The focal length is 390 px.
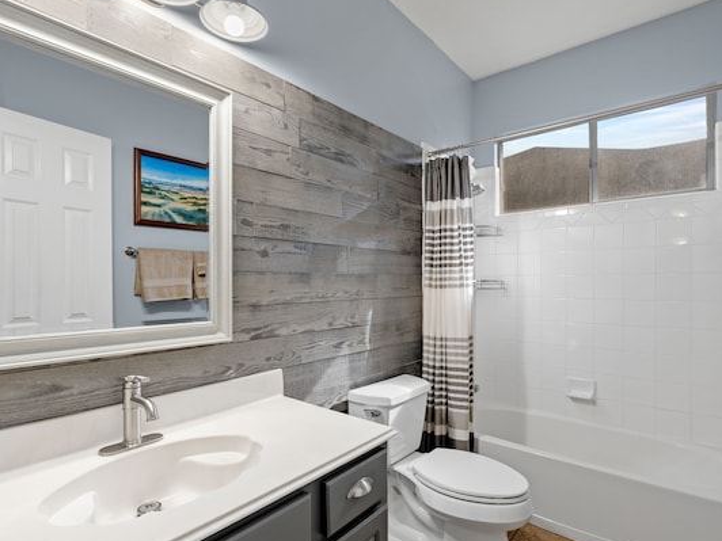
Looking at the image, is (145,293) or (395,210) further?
(395,210)

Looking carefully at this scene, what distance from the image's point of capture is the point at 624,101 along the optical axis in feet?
7.80

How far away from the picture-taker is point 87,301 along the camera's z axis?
1018mm

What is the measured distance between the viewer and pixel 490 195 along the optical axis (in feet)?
9.23

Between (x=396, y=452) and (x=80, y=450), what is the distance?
123cm

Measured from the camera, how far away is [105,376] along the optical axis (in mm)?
1031

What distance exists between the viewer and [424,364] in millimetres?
2187

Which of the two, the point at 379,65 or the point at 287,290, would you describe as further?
the point at 379,65

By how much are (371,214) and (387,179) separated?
248 mm

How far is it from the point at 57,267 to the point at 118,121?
17.2 inches

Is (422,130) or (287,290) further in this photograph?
(422,130)

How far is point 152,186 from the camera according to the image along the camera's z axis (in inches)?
45.6

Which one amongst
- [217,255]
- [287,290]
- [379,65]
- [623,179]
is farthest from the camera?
[623,179]

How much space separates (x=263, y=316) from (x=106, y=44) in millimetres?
923

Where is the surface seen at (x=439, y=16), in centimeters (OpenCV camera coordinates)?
(44, -143, 223)

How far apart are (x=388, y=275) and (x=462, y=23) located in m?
1.54

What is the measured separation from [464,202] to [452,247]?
10.0 inches

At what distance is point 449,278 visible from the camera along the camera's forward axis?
2140 millimetres

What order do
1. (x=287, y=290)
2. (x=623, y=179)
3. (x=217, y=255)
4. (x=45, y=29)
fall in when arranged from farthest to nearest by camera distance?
1. (x=623, y=179)
2. (x=287, y=290)
3. (x=217, y=255)
4. (x=45, y=29)

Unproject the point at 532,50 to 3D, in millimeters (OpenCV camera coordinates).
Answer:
(1112, -1425, 2566)

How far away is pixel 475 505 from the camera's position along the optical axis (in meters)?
1.47

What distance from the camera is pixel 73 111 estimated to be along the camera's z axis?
1009 millimetres

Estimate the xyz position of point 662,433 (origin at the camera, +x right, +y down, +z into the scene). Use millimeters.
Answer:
(1684, 909, 2190)
